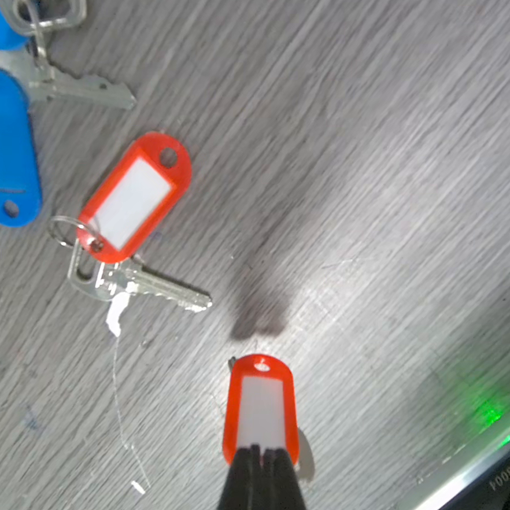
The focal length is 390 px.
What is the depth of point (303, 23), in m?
0.118
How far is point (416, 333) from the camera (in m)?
0.151
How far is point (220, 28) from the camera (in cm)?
11.9
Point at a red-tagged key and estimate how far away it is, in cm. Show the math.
Pixel: (141, 191)
Edges: (90, 253), (179, 142)
Span in pixels = sqrt((179 - 90)^2 + (253 - 142)^2) = 142 px
True span: about 4.9 cm
Distance = focal length * true span / span in pixels = 390 * 4.9 / 142 = 13.5 cm
